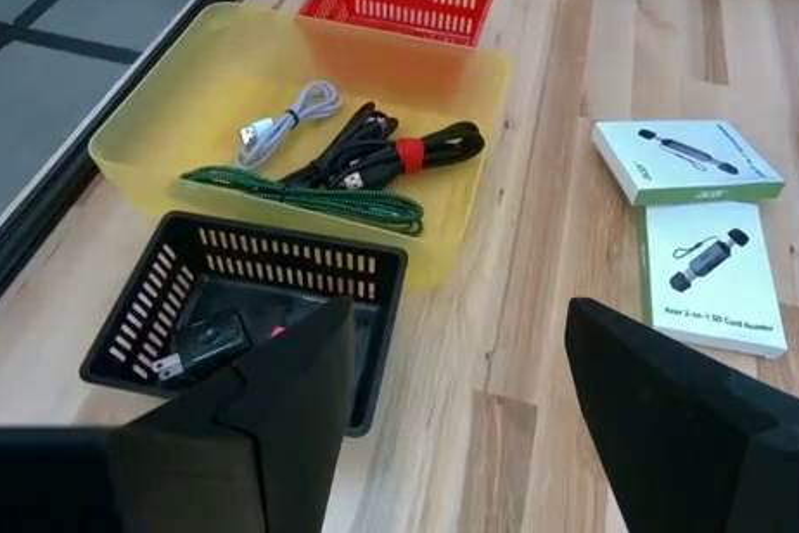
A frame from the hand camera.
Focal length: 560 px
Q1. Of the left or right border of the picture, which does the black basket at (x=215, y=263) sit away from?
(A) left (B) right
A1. B

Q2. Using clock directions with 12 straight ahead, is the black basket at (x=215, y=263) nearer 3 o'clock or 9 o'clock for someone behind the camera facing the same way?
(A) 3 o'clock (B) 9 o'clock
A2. B

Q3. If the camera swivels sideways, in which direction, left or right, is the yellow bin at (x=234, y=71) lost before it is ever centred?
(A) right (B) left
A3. A

